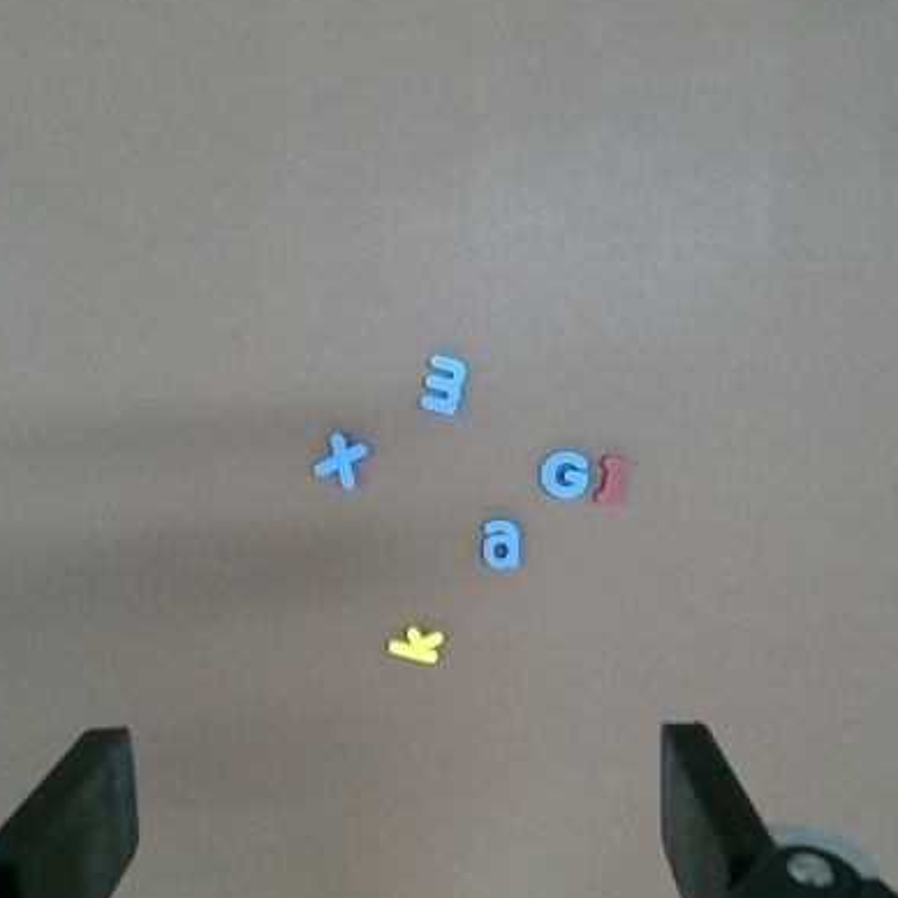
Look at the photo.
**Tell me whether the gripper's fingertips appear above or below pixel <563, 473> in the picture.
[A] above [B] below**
B

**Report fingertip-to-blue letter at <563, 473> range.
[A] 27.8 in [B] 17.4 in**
B

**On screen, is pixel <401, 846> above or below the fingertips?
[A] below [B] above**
A

